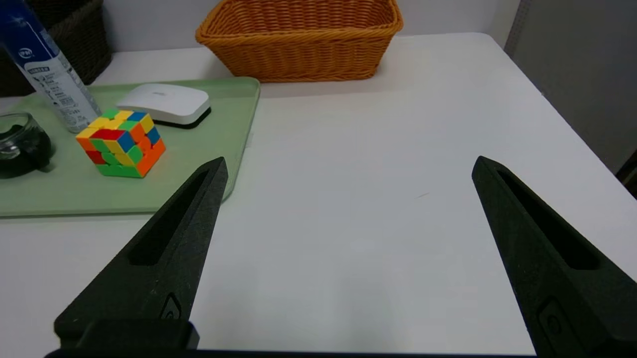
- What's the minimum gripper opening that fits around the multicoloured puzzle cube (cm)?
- 7.9 cm
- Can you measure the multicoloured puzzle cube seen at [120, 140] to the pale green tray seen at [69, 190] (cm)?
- 9.9 cm
